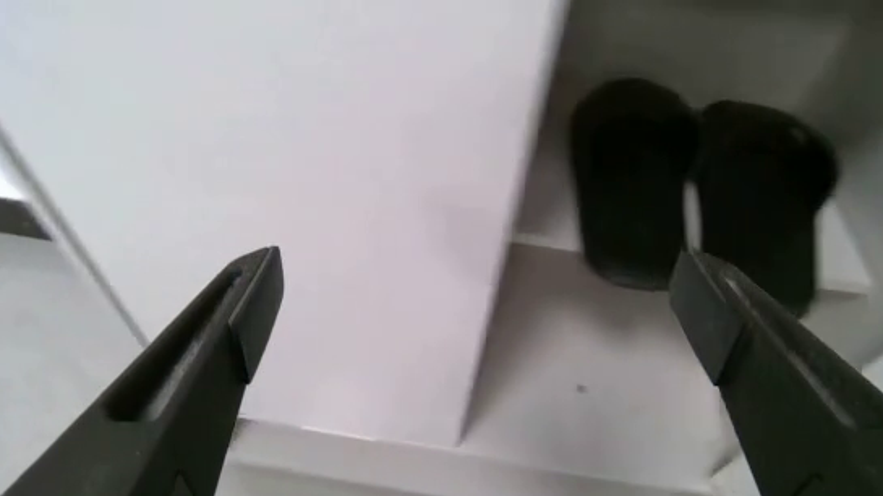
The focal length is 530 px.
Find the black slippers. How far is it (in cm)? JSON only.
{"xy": [699, 179], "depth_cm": 30.8}
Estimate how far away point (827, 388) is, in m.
0.081
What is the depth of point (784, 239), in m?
0.290
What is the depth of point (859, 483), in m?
0.070
